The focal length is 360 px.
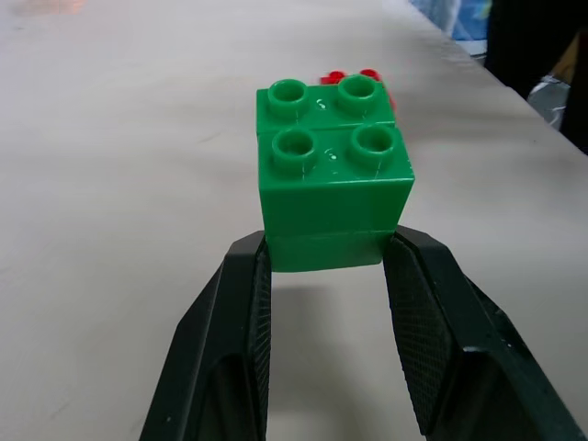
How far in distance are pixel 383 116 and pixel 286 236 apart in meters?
0.038

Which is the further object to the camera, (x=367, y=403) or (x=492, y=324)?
(x=367, y=403)

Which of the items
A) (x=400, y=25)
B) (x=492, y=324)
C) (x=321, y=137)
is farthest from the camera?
(x=400, y=25)

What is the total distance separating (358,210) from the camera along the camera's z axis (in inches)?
3.29

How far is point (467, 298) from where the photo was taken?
0.064 m

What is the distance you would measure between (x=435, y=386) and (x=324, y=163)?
4.8 centimetres

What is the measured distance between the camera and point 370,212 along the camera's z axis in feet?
0.277

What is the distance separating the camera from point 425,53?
270 millimetres

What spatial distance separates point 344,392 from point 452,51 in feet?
0.881

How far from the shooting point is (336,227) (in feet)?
0.289

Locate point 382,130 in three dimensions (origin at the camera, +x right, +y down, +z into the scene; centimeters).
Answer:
(2.0, -2.0, 8.1)

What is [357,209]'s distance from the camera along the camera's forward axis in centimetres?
8.3

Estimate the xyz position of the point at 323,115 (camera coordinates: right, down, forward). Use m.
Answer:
(0.007, -0.026, 0.088)

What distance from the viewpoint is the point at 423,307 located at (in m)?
0.069

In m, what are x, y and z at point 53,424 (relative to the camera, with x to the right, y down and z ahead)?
(-0.069, 0.059, 0.103)

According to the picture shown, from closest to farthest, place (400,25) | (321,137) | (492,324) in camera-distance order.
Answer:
1. (492,324)
2. (321,137)
3. (400,25)

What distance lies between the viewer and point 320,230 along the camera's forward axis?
89mm

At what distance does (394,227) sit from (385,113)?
28 mm

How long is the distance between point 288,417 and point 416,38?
296 mm

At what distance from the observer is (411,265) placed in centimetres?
7.9

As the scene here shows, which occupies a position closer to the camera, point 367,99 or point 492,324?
point 492,324

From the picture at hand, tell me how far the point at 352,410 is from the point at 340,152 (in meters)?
0.068
